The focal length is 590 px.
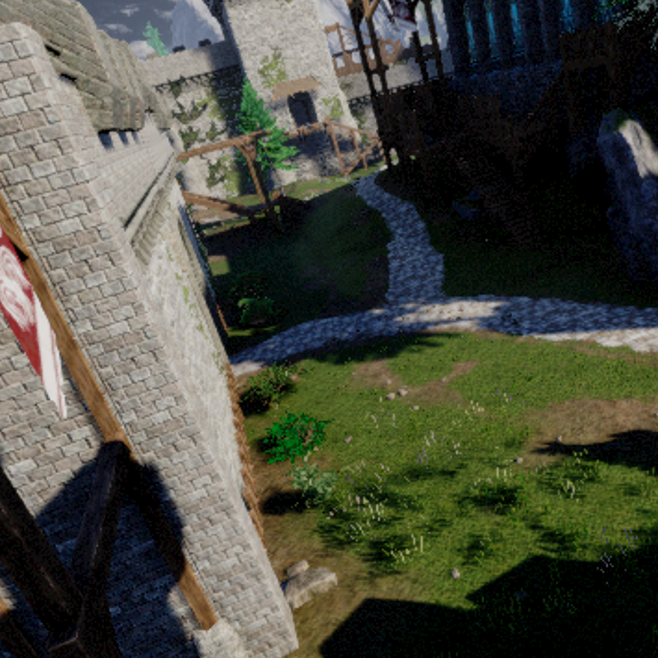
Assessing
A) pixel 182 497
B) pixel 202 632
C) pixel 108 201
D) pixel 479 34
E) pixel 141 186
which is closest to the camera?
pixel 108 201

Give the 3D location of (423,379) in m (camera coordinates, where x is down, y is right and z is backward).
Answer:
(1.72, 3.29, -19.91)

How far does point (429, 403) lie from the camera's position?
18358 mm

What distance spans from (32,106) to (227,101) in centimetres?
6680

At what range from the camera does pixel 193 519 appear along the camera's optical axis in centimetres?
992

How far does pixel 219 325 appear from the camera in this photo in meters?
27.9

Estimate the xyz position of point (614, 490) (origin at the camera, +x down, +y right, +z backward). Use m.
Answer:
(3.54, 6.28, -12.30)

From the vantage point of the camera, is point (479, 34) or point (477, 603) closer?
point (477, 603)

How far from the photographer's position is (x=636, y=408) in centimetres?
1493

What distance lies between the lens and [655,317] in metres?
19.0

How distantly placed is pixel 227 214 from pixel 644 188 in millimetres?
51294

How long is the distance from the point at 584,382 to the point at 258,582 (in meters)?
11.1

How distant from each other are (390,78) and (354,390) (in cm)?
5928

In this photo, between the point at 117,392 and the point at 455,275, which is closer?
the point at 117,392

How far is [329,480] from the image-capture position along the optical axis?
15.0 metres

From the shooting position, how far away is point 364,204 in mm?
38854

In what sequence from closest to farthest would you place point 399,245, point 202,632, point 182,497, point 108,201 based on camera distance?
point 108,201, point 182,497, point 202,632, point 399,245

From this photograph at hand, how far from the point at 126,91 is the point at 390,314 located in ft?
51.7

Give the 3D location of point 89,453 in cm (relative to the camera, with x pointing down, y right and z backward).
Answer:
(186, -350, -922)

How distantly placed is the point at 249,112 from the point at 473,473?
147 feet

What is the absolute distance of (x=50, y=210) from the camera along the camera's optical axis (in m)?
8.13

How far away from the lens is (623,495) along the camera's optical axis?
12066mm
